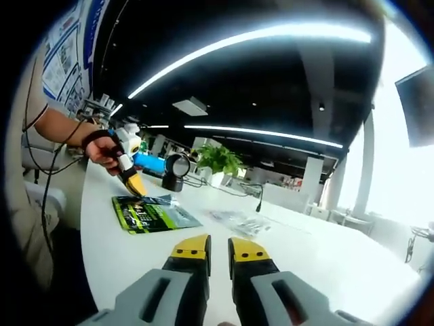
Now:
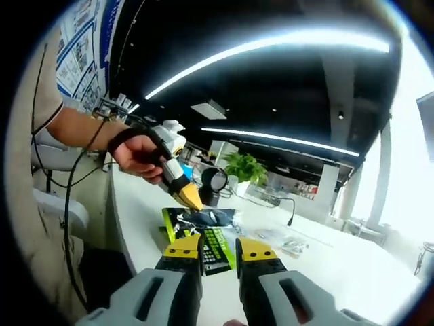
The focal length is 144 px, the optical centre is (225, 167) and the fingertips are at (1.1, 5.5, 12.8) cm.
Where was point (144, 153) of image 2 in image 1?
[107, 150]
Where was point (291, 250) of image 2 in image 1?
[246, 230]
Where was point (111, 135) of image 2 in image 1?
[84, 135]
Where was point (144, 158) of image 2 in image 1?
[106, 153]
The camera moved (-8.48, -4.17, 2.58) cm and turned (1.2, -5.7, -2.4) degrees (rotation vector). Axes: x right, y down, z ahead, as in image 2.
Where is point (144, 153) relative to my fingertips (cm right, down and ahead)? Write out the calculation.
In image 1: (107, 150)
Lens distortion: too large to triangulate
Depth ≈ 23.4 cm
Right of the camera ≈ -14.7 cm
Down from the camera ≈ -2.5 cm
Offset = (right, down, depth) − fingertips = (-14.7, -2.5, 23.4) − (1.1, 5.5, 12.8) = (-15.8, -8.0, 10.6) cm
Between the fingers? no
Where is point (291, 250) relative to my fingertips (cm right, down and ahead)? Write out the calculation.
In image 1: (246, 230)
Lens distortion: too large to triangulate
Depth ≈ 27.5 cm
Right of the camera ≈ 16.0 cm
Down from the camera ≈ 19.8 cm
Offset = (right, down, depth) − fingertips = (16.0, 19.8, 27.5) − (1.1, 5.5, 12.8) = (14.9, 14.3, 14.7) cm
Between the fingers? no
